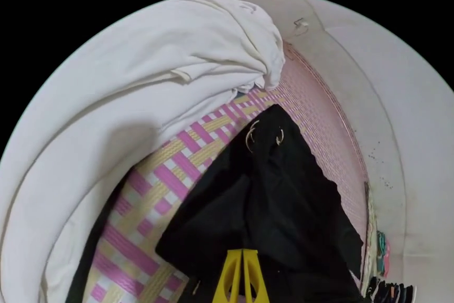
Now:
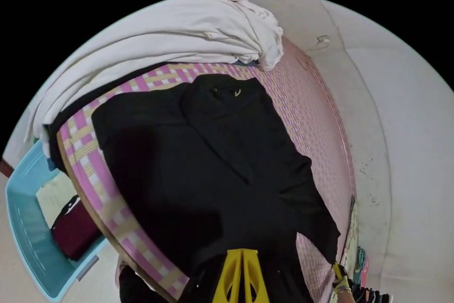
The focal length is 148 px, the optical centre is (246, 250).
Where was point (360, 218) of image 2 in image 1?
[375, 203]
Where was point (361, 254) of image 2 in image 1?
[381, 239]
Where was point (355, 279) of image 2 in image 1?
[379, 267]
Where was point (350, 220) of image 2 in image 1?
[368, 211]
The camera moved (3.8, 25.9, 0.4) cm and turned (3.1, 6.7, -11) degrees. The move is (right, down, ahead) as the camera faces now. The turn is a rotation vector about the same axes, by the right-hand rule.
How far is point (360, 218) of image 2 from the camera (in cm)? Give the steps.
Match in image 1: (375, 203)
Lens distortion: too large to triangulate
Depth by eye ≈ 187.8 cm
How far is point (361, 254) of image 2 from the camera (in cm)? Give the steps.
Match in image 1: (381, 239)
Lens distortion: too large to triangulate
Depth by eye ≈ 207.9 cm
